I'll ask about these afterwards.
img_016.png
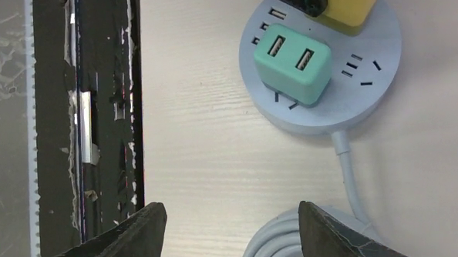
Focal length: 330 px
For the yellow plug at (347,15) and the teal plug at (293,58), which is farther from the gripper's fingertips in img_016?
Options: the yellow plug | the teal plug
the yellow plug
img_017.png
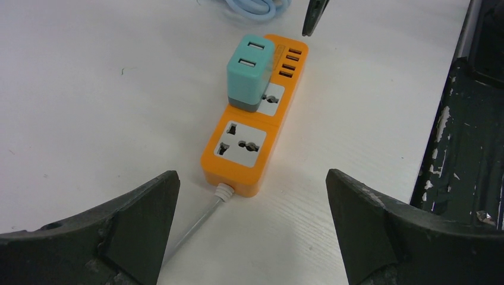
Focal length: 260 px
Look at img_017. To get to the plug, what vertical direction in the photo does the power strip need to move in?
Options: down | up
up
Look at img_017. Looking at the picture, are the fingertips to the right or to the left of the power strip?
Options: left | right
right
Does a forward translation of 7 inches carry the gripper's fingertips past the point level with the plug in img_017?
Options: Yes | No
Yes
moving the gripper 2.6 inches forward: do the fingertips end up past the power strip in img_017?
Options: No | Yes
Yes
